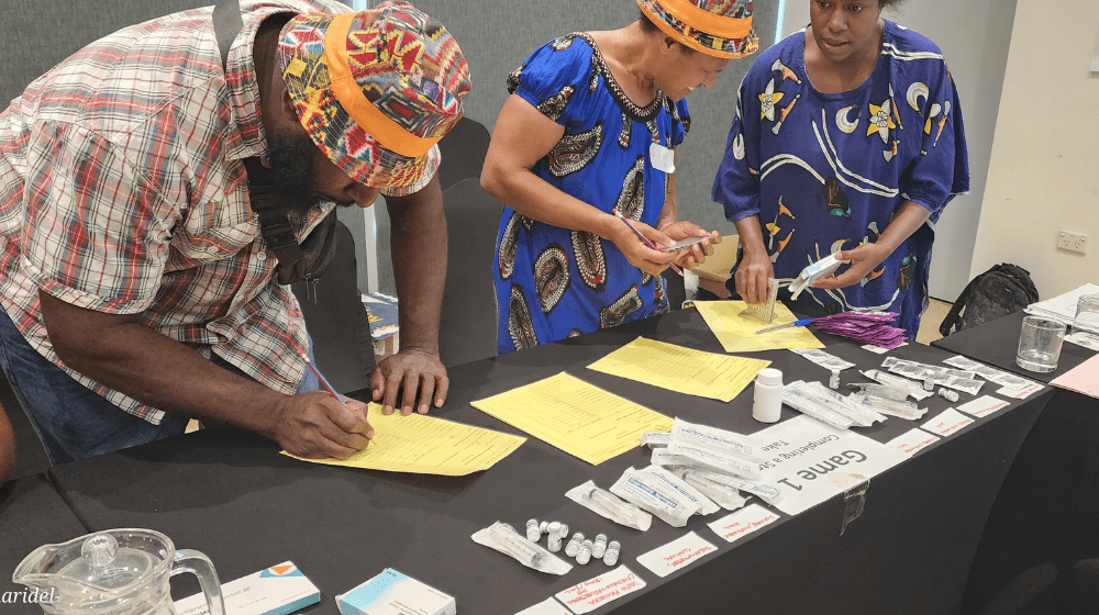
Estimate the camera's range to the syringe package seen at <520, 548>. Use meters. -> 1.043 m.
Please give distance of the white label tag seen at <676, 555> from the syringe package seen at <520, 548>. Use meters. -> 0.164 m.
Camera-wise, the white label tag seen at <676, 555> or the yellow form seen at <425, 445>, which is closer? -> The white label tag.
